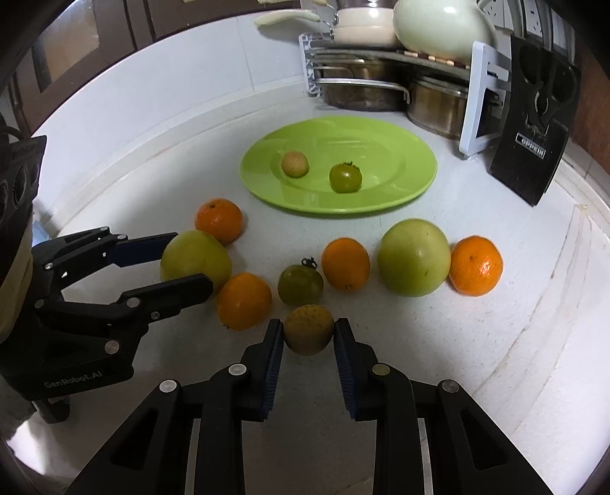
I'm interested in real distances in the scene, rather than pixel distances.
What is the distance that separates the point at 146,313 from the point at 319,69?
47.5 centimetres

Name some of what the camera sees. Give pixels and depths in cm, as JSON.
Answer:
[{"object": "large yellow-green fruit", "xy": [196, 259], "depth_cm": 12.9}, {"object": "orange mandarin", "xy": [475, 265], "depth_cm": 12.0}, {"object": "large pale green round fruit", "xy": [413, 263], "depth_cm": 12.4}, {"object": "countertop", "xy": [438, 343], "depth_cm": 12.6}, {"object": "oval orange fruit", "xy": [345, 264], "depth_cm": 14.2}, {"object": "stem", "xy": [309, 262], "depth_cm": 15.0}]

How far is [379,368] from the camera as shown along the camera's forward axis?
0.08 metres

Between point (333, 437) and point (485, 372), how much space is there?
10.4 centimetres

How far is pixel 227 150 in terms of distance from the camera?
0.32m

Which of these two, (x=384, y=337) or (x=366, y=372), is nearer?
(x=366, y=372)

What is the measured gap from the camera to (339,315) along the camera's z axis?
0.486ft

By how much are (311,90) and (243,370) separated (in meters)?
0.57

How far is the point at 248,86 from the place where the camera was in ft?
1.31

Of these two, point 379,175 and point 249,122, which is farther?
point 249,122

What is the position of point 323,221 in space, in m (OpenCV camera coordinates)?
(0.013, -0.035, 0.200)

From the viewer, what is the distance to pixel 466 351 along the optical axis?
119mm

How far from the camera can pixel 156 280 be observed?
185 millimetres

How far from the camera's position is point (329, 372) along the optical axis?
127mm

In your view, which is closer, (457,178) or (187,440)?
(187,440)

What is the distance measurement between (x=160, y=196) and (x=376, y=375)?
13.14 inches

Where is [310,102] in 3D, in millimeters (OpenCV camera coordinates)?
(5, -351, 434)

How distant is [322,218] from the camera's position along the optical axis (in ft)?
0.66
